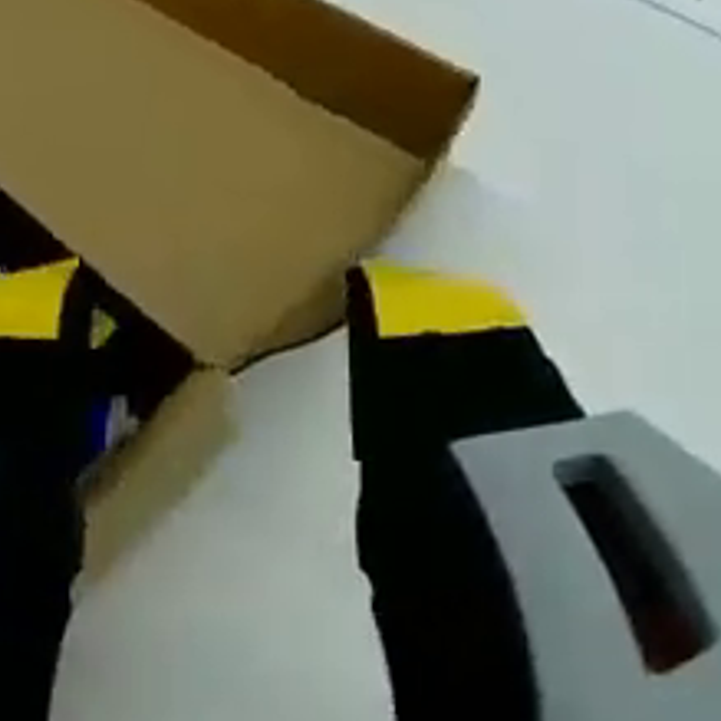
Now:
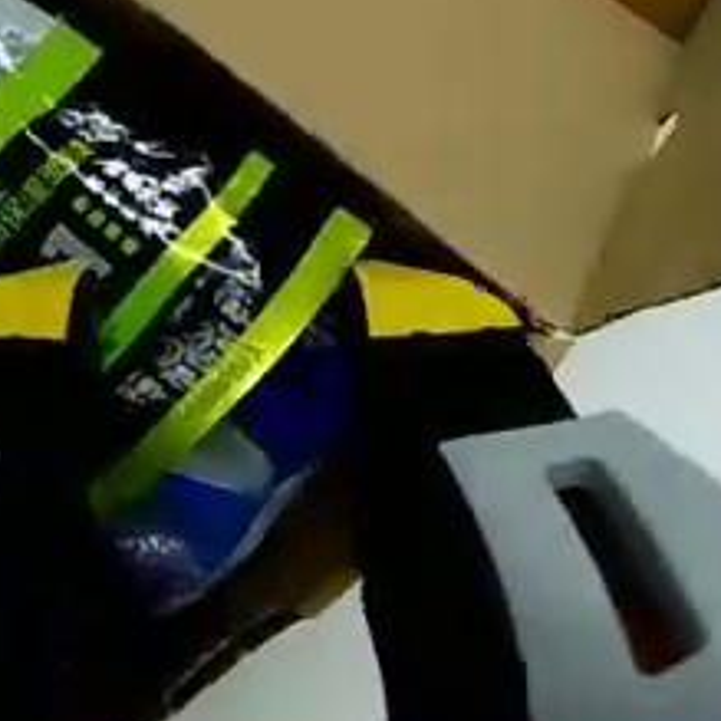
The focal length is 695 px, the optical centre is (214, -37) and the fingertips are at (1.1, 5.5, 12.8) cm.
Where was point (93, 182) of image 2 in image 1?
out of view
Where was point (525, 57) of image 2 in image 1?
[252, 177]
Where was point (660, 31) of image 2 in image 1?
[404, 150]
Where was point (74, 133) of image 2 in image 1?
out of view
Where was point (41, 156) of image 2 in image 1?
out of view
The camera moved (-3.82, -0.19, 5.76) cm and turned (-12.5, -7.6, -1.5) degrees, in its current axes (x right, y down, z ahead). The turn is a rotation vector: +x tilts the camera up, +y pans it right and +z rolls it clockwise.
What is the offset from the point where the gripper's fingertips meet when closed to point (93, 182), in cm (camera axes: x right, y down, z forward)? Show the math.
Same point in image 1: out of view, so can't triangulate
Depth by eye ≈ 13.7 cm
Right of the camera ≈ -2.5 cm
Down from the camera ≈ 4.5 cm
Offset = (right, down, depth) − fingertips = (-2.5, 4.5, 13.7) − (1.1, 5.5, 12.8) = (-3.6, -1.0, 0.9) cm
Between the fingers? maybe
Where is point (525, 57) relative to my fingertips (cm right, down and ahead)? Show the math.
Same point in image 1: (252, 177)
Lens distortion: too large to triangulate
Depth by eye ≈ 16.3 cm
Right of the camera ≈ 7.9 cm
Down from the camera ≈ 2.4 cm
Offset = (right, down, depth) − fingertips = (7.9, 2.4, 16.3) − (1.1, 5.5, 12.8) = (6.8, -3.1, 3.5) cm
Between the fingers? no
